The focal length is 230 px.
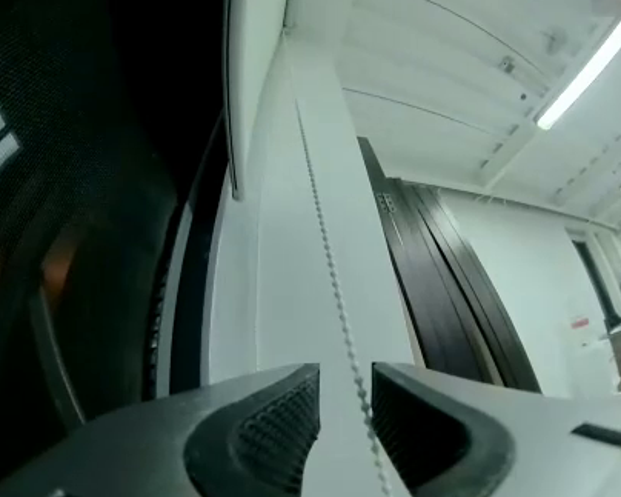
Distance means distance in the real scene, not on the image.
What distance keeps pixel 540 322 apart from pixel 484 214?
1.339 metres

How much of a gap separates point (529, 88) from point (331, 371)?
7.745 feet

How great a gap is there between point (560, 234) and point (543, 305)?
1.754m

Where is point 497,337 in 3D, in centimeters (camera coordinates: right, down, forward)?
(48.3, 24.0, 46.6)

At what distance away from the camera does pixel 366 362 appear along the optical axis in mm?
253

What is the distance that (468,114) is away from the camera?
1.430 m

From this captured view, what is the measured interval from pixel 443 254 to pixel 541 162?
2717mm

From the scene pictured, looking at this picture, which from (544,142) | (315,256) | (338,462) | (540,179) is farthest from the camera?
(540,179)

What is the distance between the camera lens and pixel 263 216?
332 mm

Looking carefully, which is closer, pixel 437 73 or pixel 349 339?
pixel 349 339

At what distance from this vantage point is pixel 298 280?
29.3 centimetres

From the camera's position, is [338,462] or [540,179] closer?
[338,462]

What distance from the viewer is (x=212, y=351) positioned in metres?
0.232

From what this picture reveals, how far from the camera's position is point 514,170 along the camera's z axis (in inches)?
74.89

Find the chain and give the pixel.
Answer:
(329,254)

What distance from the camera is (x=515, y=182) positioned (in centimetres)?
208.6

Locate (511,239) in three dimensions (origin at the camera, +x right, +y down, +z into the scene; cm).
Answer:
(229.0, -10.8, 206.6)

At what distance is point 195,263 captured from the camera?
254 mm
